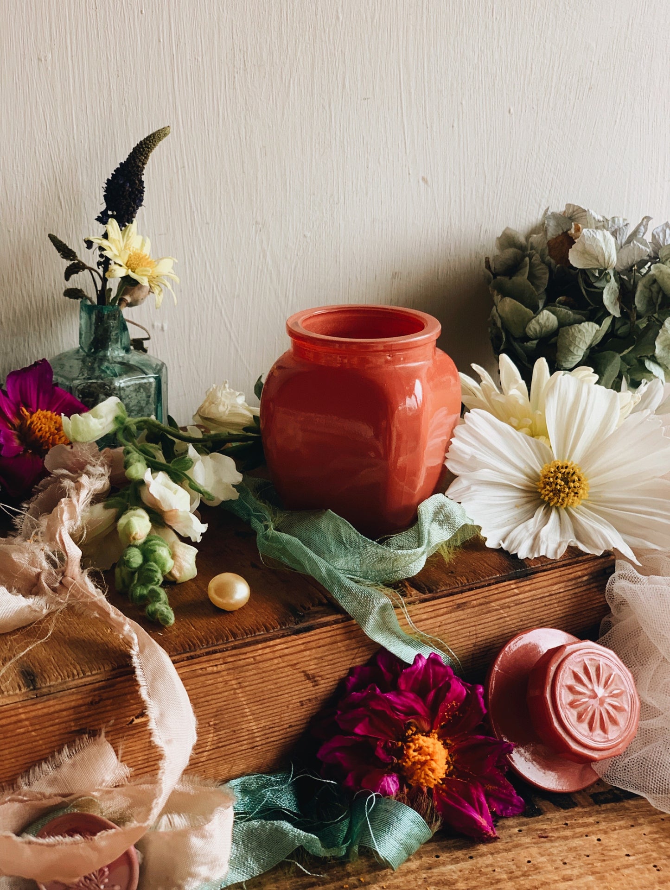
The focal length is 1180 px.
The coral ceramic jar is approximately 9.8cm in width.
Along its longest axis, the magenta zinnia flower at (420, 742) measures 9.2cm.
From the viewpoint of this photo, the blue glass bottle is 59.8cm away.
